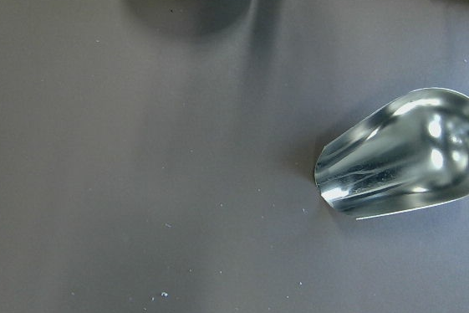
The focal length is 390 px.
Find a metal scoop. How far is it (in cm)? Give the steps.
Position in the image: (400, 161)
Edges: (385, 105), (406, 211)
Apparent span = √((406 - 385)² + (211 - 105)²) = 108 px
Physical span ≈ 9.3 cm
Distance from the camera = focal length × physical span / apparent span = 390 × 9.3 / 108 = 33.6 cm
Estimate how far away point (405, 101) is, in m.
0.34
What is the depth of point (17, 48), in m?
0.39
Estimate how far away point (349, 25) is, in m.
0.40
